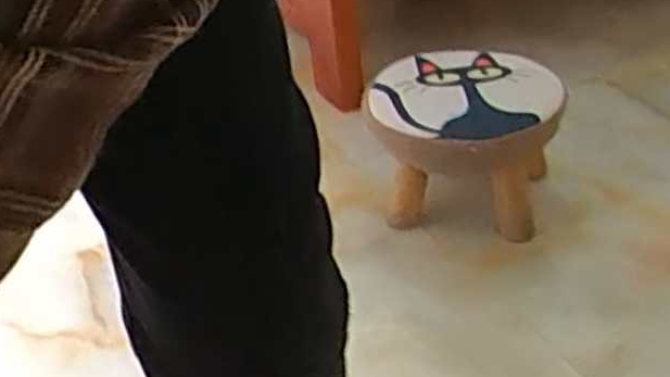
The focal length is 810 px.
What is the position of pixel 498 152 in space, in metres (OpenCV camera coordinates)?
(0.214, -0.047, 1.056)

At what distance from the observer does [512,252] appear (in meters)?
1.093

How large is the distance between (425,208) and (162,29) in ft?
3.058

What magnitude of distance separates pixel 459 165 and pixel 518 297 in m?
0.194

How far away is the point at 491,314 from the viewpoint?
1012mm

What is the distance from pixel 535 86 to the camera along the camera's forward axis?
1055 millimetres

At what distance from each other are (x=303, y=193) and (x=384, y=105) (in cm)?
67.2

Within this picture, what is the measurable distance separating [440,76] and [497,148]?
14.3 centimetres

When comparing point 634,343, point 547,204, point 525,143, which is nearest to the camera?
point 634,343

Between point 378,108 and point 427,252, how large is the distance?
0.205m

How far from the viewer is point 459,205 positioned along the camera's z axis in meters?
1.110

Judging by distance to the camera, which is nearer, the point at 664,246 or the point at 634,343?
the point at 634,343

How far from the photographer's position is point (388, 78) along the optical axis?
1149 mm

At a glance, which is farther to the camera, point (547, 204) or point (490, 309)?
point (547, 204)

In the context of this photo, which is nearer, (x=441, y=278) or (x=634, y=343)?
(x=634, y=343)

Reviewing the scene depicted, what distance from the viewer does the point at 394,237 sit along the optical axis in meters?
1.108

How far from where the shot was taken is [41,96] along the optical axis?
0.215 meters

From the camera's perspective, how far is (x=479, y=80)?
1.113m

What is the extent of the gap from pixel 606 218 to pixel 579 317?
0.158 metres

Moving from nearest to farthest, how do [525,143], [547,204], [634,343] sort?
1. [634,343]
2. [525,143]
3. [547,204]

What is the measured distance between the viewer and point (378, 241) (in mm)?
1099

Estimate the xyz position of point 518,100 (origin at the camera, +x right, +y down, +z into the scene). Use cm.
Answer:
(23.7, -11.4, 104.6)

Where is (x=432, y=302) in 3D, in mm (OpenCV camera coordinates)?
(124, 144, 1022)
